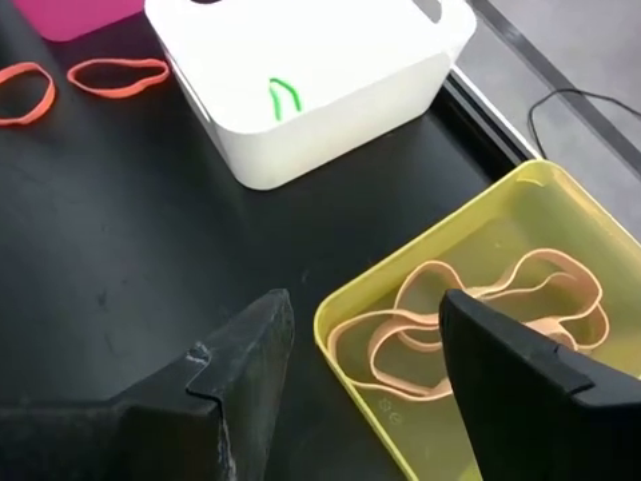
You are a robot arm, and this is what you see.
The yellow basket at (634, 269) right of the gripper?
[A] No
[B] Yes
B
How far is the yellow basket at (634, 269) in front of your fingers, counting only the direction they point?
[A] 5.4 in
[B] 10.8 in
A
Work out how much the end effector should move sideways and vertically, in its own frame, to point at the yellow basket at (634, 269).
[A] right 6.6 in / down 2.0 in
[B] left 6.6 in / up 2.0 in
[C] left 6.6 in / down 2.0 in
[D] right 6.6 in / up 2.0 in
A
